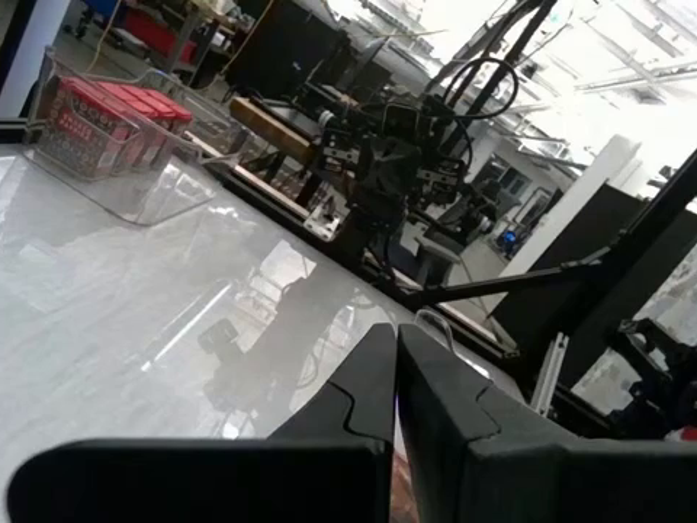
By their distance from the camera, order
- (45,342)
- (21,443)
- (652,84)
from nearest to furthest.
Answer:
(21,443) → (45,342) → (652,84)

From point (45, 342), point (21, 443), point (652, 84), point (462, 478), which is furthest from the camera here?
point (652, 84)

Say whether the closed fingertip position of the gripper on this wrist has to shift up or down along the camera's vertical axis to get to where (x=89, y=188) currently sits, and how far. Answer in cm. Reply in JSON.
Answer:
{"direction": "up", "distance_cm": 9.6}

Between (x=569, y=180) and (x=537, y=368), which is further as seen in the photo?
(x=569, y=180)

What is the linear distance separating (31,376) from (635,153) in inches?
199.61

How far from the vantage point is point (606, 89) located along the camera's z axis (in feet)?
14.149

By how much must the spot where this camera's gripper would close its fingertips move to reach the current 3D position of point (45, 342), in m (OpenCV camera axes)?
(-0.204, 0.031, 0.189)

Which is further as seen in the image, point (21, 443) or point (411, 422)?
point (21, 443)

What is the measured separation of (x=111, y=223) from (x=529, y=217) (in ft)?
15.253

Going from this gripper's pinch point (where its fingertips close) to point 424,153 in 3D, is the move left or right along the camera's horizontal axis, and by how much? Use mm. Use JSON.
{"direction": "right", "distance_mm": 86}

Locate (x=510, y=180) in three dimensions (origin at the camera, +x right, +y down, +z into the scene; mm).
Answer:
(1582, -788, 4578)

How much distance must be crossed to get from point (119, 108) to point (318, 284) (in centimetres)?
31.1

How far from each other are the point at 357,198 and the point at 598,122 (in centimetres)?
457.2

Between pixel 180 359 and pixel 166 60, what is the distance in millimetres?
4362

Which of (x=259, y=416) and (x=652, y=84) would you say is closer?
(x=259, y=416)

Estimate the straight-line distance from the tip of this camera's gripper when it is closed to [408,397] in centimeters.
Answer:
2.4

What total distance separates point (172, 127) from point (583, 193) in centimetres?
455.3

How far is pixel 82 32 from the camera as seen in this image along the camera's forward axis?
391.3cm

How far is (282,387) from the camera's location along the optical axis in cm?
40.2

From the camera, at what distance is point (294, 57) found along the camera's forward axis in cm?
321.8

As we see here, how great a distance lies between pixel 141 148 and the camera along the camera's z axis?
565 millimetres

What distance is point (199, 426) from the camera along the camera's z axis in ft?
1.030

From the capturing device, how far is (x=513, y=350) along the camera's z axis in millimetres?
801

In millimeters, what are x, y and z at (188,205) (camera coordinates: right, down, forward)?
(-204, -71, 601)

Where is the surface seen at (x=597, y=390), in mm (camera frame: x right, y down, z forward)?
(1511, 781, 2808)

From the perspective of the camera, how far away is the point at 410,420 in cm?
8.6

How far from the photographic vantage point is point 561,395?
789 mm
